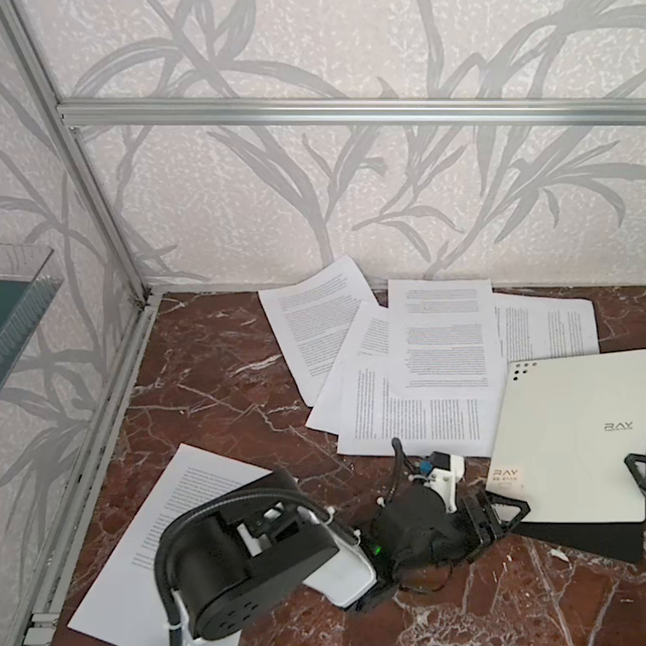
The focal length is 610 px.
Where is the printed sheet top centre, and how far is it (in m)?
(440, 334), 1.163 m
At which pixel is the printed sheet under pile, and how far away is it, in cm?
(363, 335), 115.9 cm
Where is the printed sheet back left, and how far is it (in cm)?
(313, 308), 121.5 cm
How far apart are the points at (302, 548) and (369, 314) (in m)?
0.724
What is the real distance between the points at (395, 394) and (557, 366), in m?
0.303
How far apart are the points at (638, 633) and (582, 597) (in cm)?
8.1
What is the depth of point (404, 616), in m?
0.841
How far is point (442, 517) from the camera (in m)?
0.707
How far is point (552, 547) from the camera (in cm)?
90.4
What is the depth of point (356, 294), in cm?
121.8
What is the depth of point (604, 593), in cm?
86.1
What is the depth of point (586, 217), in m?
1.159
